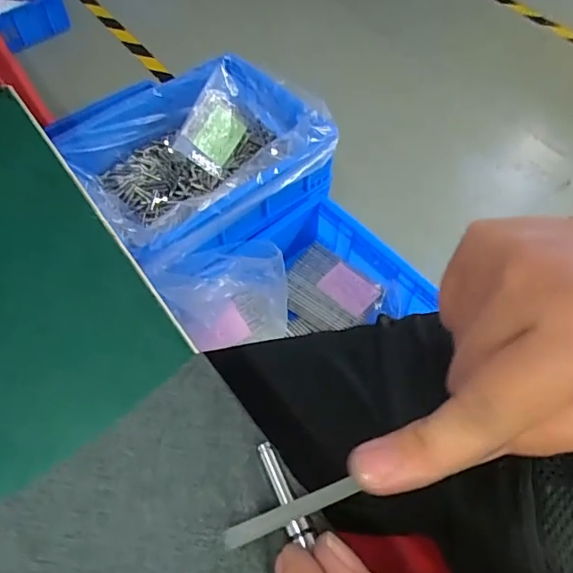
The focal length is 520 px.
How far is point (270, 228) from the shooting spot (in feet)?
2.83

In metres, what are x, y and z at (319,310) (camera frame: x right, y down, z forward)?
(0.056, 0.041, 0.866)

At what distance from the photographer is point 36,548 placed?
0.474ft

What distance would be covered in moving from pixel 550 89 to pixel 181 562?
5.825 feet

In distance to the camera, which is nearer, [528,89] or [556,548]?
[556,548]

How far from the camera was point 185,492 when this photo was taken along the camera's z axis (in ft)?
0.50

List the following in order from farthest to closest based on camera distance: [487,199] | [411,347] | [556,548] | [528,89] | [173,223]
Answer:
1. [528,89]
2. [487,199]
3. [173,223]
4. [411,347]
5. [556,548]

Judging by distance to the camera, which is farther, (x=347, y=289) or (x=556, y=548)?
(x=347, y=289)

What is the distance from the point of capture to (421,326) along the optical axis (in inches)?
16.29

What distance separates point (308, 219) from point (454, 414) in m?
0.76

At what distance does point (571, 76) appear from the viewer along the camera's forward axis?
152.6cm

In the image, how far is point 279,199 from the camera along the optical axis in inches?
34.15

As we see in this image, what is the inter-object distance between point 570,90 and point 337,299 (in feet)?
3.90

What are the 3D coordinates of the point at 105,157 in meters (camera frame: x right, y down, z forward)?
(-0.303, -0.215, 0.865)

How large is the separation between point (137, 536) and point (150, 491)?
0.040 feet

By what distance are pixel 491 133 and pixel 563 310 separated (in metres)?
1.71

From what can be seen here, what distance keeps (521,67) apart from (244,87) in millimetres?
1047

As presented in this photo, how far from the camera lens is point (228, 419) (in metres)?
0.16

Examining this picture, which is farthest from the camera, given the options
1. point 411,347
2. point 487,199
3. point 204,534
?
point 487,199

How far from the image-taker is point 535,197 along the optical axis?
4.055 ft

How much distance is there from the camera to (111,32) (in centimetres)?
133.9

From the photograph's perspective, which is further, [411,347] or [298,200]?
[298,200]

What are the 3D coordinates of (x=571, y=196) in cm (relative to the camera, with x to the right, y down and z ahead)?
(66.6, -21.1, 120.8)
